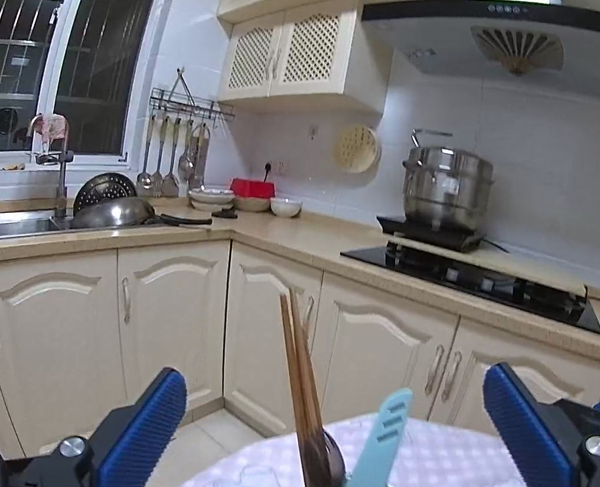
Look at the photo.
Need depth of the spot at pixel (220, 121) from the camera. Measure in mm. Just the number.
1778
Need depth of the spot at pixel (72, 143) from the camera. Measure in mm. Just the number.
1315
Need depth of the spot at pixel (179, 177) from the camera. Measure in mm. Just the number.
1674
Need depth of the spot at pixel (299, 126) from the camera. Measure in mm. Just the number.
1789
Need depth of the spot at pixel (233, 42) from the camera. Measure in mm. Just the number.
1643
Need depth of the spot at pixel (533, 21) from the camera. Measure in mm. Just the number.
660
